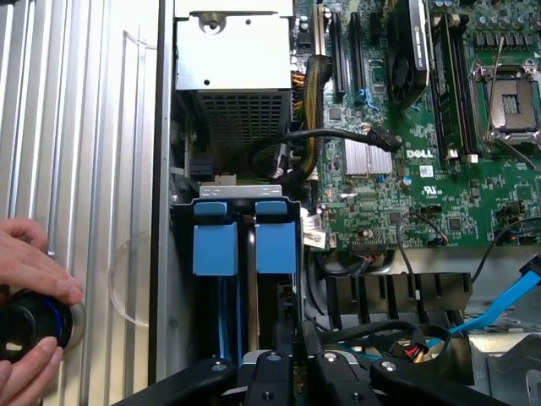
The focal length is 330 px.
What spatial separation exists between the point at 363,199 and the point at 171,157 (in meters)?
0.204

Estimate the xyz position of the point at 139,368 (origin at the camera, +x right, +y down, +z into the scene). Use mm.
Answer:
(-124, 154, 314)

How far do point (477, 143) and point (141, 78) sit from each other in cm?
35.7

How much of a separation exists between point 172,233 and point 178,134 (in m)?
0.060

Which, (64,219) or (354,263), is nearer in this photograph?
(354,263)

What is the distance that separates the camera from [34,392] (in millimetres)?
269

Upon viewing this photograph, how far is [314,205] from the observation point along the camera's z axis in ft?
0.891

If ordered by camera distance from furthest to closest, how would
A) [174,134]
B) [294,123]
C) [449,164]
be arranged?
[449,164], [294,123], [174,134]

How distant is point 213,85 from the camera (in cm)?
17.9

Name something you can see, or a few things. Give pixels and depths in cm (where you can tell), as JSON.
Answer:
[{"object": "green circuit board", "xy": [406, 195], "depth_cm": 32.3}, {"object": "disk", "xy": [275, 248], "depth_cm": 17.6}, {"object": "ribbed grey panel", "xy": [93, 168], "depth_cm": 34.5}, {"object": "silver power supply box", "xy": [232, 51], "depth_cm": 18.3}, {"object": "blue cable", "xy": [506, 304]}]

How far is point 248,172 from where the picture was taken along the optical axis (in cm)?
32.0

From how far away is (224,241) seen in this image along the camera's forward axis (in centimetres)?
17.5

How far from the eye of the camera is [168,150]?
0.557 ft

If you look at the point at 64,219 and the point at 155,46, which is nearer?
the point at 64,219

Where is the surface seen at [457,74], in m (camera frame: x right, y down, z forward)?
(0.190, -0.134, 0.332)

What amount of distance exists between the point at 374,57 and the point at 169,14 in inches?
9.41

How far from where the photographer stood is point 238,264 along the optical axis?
0.188 meters

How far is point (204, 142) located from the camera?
0.214 metres
